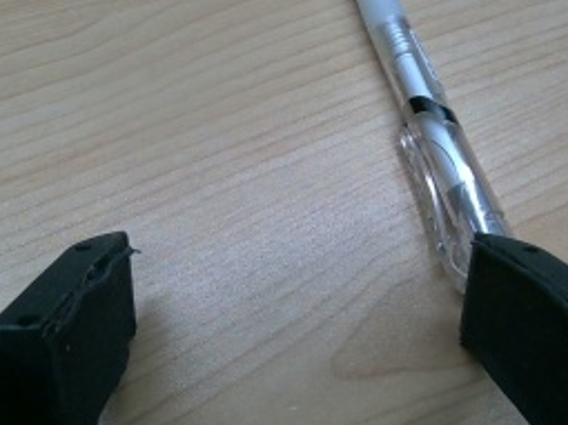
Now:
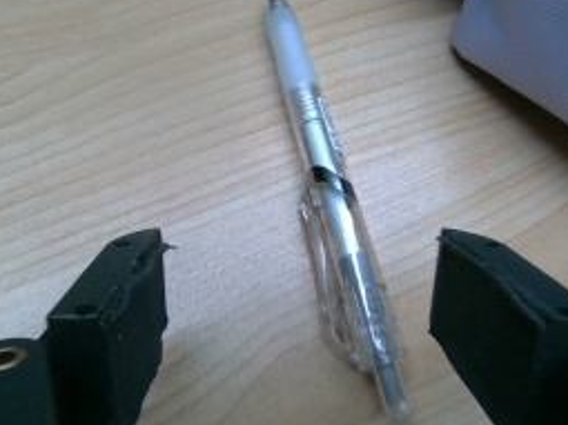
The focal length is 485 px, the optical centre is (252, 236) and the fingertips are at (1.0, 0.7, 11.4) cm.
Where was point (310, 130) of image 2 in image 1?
[403, 63]
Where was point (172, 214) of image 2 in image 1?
[264, 152]
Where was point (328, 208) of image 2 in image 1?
[429, 140]
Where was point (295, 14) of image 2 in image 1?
out of view
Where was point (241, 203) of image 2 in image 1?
[333, 140]
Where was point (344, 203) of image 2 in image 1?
[448, 134]
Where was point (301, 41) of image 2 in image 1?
out of view
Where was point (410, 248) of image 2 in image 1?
[537, 172]
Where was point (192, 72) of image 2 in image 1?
[272, 14]
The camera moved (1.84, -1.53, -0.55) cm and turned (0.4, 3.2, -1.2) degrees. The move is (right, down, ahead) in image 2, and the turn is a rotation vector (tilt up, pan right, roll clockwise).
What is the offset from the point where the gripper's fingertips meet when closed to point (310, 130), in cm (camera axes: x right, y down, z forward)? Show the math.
In image 1: (403, 63)
Lens distortion: small
Without the rotation = (403, 63) rotated by (-0.4, -3.2, 1.2) degrees = (377, 72)
Disparity in x = 377 - 310 = 67 px
Pixels from centre = 377 - 252 = 125 px
Depth = (focal length * move right - pixels from centre * move ahead) / disparity = (485 * 1.84 - 125 * (-0.55)) / 67 = (892.4 - (-68.75)) / 67 = 961.15 / 67 = 14.3 cm
Right of the camera = (x - centre x) * depth / focal length = (310 - 252) * 14.3 / 485 = 1.7 cm
Down from the camera = (y - centre y) * depth / focal length = (130 - 236) * 14.3 / 485 = -3.1 cm
Offset = (right, down, depth) - fingertips = (1.7, -3.1, 14.3) - (1.0, 0.7, 11.4) = (0.7, -3.8, 2.9) cm
If I closed now, would that point be between the fingertips? no
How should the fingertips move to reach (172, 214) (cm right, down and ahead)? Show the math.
In image 1: (264, 152)
Lens distortion: small
Without the rotation = (264, 152) rotated by (-0.4, -3.2, 1.2) degrees = (239, 155)
Disparity in x = 239 - 172 = 67 px
Pixels from centre = 239 - 252 = -13 px
Depth = (focal length * move right - pixels from centre * move ahead) / disparity = (485 * 1.84 - (-13) * (-0.55)) / 67 = (892.4 - 7.15) / 67 = 885.25 / 67 = 13.2 cm
Right of the camera = (x - centre x) * depth / focal length = (172 - 252) * 13.2 / 485 = -2.2 cm
Down from the camera = (y - centre y) * depth / focal length = (214 - 236) * 13.2 / 485 = -0.6 cm
Offset = (right, down, depth) - fingertips = (-2.2, -0.6, 13.2) - (1.0, 0.7, 11.4) = (-3.2, -1.3, 1.8) cm
If I closed now, would that point be between the fingertips? no
